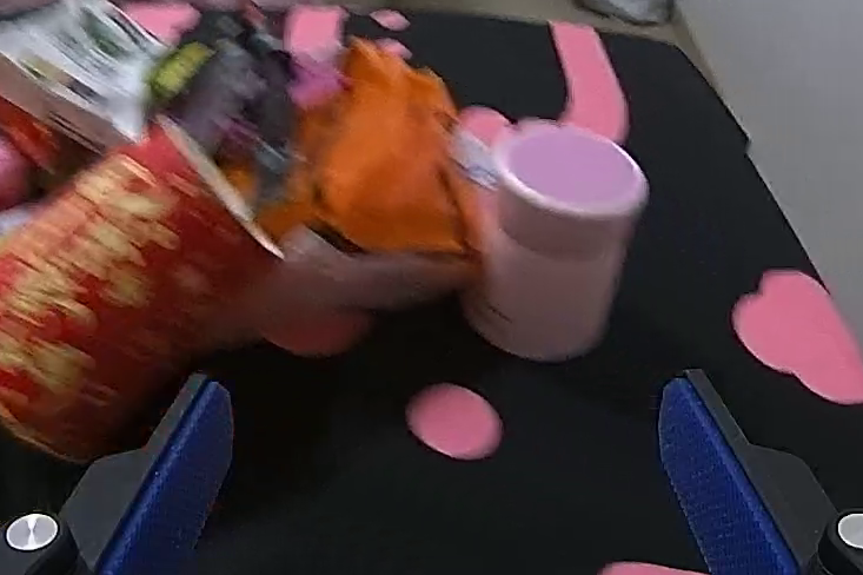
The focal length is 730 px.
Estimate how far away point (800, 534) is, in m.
0.07
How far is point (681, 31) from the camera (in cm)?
166.7
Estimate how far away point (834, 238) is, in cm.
89.4
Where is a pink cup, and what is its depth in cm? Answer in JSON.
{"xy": [570, 192], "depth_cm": 22.0}
